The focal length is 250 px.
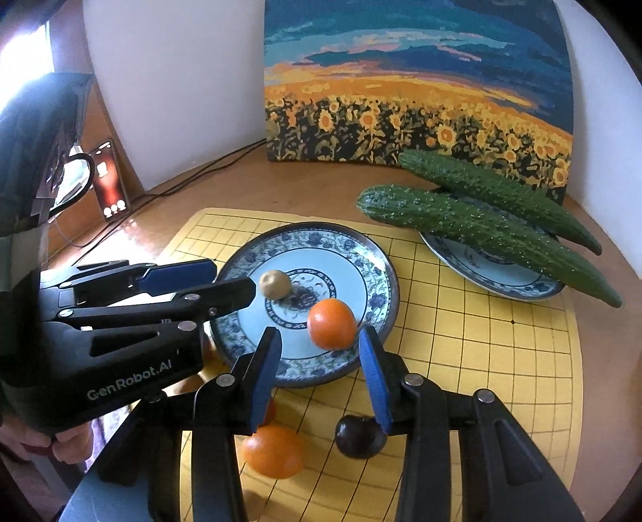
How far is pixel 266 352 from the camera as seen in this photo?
9.2 centimetres

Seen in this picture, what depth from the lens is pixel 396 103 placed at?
0.27 m

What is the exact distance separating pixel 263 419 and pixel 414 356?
118 millimetres

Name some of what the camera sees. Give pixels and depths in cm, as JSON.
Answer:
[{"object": "yellow grid mat", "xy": [482, 345], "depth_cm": 14.7}, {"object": "small brown fruit", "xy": [275, 284], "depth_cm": 17.7}, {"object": "blue-patterned plate", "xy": [373, 257], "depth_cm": 19.8}, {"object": "orange", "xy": [331, 323], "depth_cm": 14.8}, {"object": "dark fruit", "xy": [359, 438], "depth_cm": 10.5}, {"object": "sunflower painting", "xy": [417, 80], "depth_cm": 23.8}]

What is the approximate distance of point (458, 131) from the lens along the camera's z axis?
0.26 m

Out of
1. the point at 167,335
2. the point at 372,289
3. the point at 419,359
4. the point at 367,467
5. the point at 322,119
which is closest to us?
the point at 167,335

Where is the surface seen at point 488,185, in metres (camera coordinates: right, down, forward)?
(0.171, -0.086, 0.200)

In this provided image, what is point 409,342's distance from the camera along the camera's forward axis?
16.0 centimetres

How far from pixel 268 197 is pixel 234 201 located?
0.165 feet

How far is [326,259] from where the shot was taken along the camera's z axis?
212 millimetres

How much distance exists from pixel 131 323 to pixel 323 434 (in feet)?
0.40

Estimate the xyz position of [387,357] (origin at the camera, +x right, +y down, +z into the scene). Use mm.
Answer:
(26, 35, 91)

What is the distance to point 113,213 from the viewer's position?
0.35 metres

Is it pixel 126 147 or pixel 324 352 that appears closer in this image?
pixel 324 352

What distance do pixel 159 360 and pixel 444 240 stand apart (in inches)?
8.71

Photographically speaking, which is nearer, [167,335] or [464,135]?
[167,335]

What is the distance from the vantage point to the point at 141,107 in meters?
0.29

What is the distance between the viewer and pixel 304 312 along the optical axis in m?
0.18
